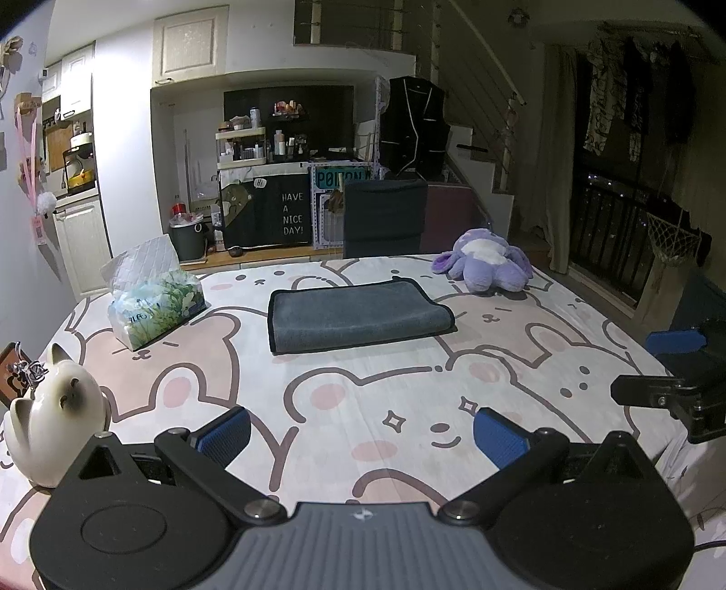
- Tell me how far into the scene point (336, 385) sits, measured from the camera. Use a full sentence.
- The depth of point (336, 385) is 44.4 centimeters.
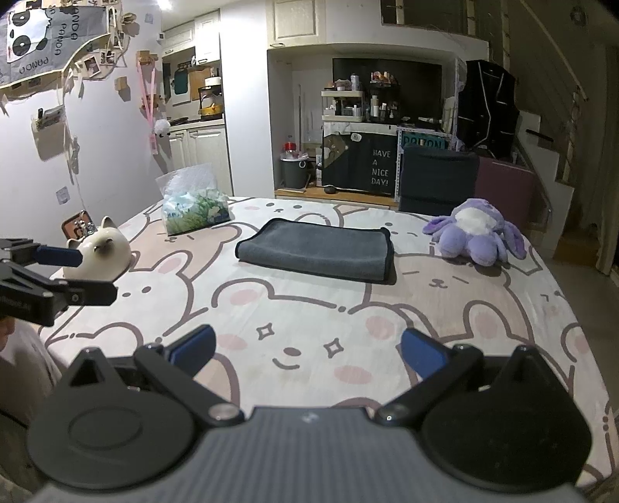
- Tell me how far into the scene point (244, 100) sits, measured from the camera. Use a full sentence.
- The depth of point (244, 100) is 207.4 centimeters.
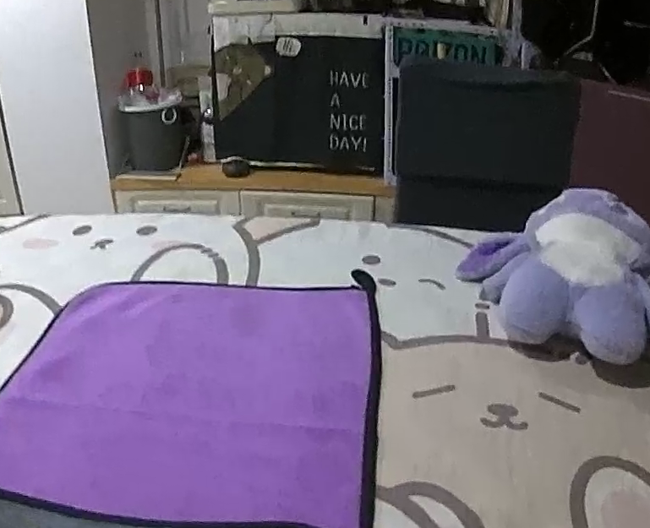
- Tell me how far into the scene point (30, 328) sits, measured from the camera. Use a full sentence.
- The depth of point (30, 328) is 53.6 centimeters.
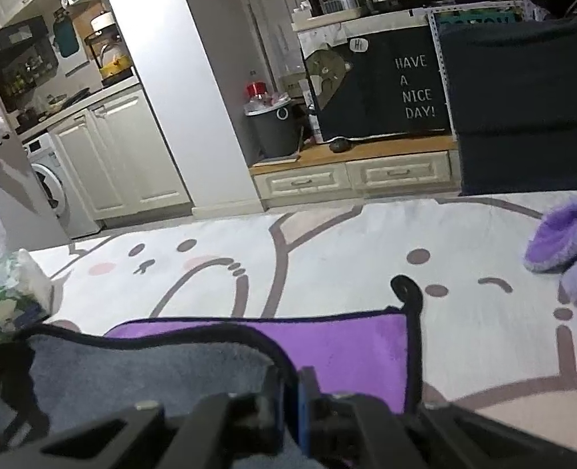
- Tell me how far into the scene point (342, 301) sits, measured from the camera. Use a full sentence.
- The depth of point (342, 301) is 31.5 centimeters.
